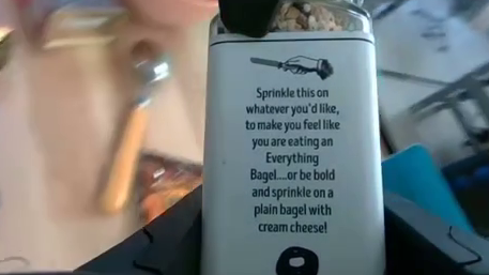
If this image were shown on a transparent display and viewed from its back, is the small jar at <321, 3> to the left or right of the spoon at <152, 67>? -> left
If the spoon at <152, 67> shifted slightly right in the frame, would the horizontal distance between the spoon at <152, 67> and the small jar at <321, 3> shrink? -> yes
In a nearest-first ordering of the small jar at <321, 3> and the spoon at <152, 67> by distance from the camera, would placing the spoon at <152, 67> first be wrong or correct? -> wrong
